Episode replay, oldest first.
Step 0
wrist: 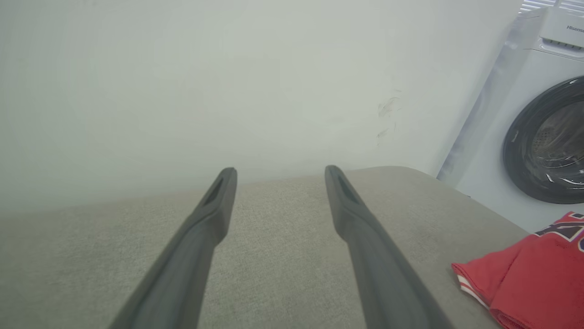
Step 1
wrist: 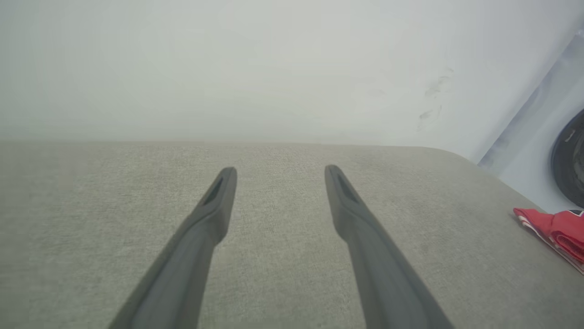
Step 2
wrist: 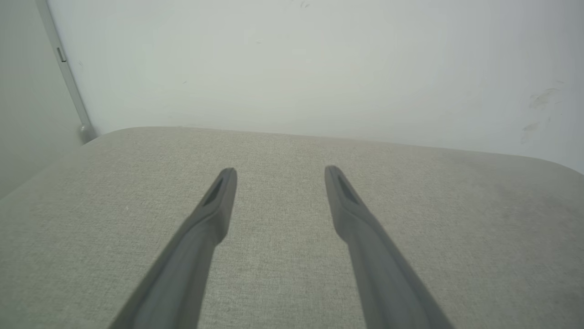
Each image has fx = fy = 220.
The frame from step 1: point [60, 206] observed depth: 190 mm
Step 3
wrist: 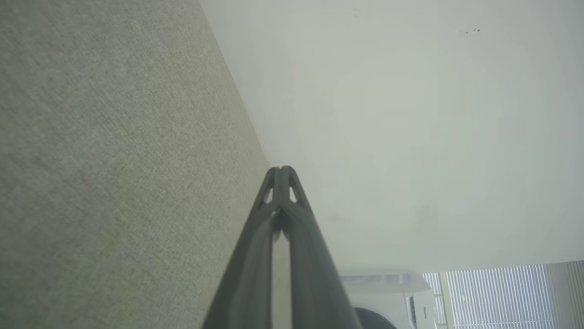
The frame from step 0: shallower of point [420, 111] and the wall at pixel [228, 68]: The wall at pixel [228, 68]
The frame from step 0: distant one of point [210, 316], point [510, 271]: Point [510, 271]
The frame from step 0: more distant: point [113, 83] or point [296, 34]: Point [296, 34]
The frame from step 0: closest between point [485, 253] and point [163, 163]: Point [485, 253]
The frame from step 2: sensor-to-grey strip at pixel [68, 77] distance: 633 mm
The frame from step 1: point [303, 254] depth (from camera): 200 mm
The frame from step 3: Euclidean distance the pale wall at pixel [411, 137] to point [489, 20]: 323 mm
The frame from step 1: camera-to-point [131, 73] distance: 428 mm
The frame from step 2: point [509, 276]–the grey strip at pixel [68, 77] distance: 1041 mm
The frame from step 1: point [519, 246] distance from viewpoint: 279 mm
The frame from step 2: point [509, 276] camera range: 221 mm
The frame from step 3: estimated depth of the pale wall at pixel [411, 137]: 668 mm
